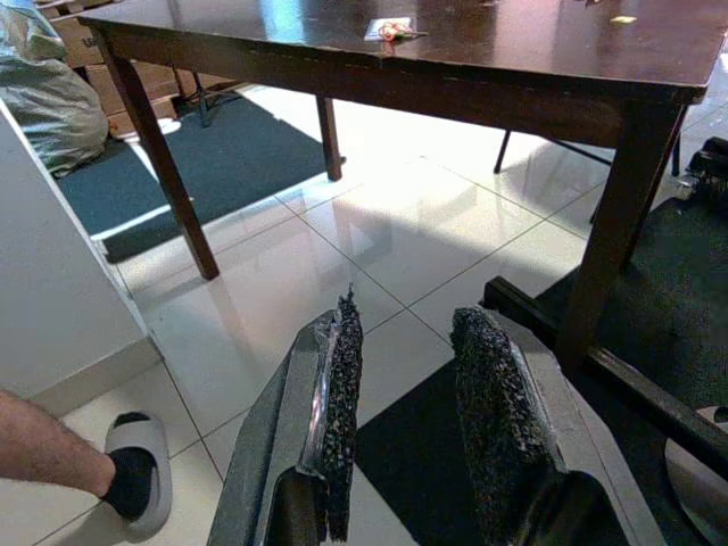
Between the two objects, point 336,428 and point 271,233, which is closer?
point 336,428

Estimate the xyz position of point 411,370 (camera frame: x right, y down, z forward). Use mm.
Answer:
(96, 218, 959)

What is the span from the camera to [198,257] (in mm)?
1175

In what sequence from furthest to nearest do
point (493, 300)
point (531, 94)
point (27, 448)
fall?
point (493, 300), point (27, 448), point (531, 94)

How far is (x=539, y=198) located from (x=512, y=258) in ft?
0.895

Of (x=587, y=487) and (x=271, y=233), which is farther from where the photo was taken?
(x=271, y=233)

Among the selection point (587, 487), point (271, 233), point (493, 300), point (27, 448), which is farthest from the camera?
point (271, 233)

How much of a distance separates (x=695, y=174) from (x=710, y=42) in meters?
0.900

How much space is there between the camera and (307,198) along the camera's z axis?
1.450 meters

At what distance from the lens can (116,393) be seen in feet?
3.294

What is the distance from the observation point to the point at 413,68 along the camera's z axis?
515 mm

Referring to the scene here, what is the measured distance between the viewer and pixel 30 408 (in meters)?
0.611

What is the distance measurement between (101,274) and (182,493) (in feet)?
1.441

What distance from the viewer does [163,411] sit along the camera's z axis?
37.55 inches

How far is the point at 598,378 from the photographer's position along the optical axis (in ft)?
2.590

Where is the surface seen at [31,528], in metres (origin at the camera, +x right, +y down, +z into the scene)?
(-0.584, 0.460, 0.806)

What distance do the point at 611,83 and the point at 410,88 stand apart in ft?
0.707

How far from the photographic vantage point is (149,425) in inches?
35.06

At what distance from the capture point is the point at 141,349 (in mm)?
1011

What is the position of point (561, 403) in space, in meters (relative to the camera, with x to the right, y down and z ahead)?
(0.031, 0.021, 0.072)

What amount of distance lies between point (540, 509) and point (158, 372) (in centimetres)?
109.4

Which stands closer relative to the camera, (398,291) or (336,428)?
(336,428)

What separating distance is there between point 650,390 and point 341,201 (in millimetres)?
948
